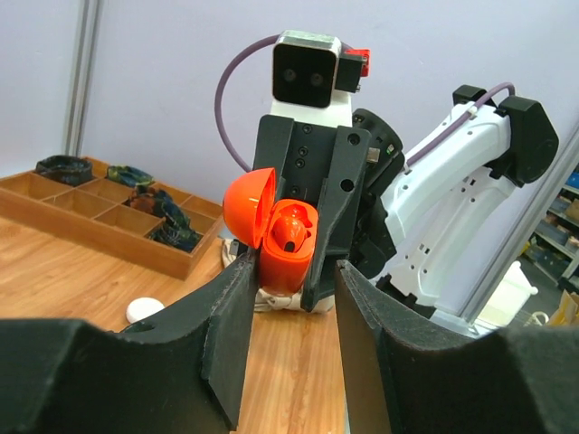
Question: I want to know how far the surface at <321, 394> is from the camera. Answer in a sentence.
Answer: Seen from the camera, the surface at <321, 394> lies at a depth of 47.0 cm.

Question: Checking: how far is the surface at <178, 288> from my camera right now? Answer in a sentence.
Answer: The distance from the camera to the surface at <178, 288> is 56.6 cm.

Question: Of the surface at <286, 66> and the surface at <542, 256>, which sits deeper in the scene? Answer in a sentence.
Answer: Between the surface at <542, 256> and the surface at <286, 66>, the one that lies farther from the camera is the surface at <542, 256>.

